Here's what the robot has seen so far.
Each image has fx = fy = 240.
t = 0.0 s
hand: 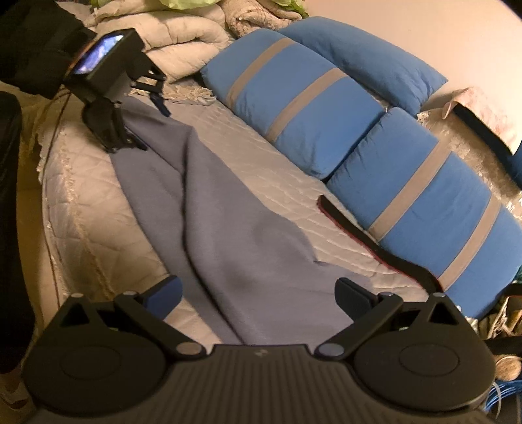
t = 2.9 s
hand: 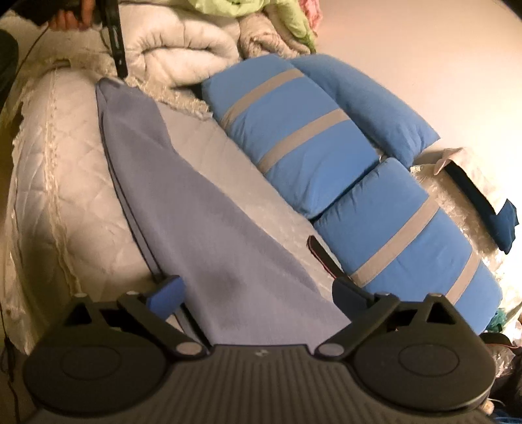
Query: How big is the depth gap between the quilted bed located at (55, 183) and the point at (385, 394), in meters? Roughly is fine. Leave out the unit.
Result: 0.12
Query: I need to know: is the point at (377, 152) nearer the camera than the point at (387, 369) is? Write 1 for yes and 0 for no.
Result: 0
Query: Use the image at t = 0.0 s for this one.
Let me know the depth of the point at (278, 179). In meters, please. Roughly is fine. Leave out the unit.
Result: 0.49
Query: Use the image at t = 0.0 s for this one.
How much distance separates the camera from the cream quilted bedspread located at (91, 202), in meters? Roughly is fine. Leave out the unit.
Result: 0.23
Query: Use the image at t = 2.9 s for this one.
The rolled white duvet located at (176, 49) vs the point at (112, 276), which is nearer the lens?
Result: point at (112, 276)
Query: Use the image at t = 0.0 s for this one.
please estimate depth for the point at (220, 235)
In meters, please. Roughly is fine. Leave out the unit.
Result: 0.28
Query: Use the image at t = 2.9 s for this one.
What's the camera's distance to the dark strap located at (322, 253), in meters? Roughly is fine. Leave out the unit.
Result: 0.51
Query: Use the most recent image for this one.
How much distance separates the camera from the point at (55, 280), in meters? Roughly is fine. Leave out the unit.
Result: 0.11
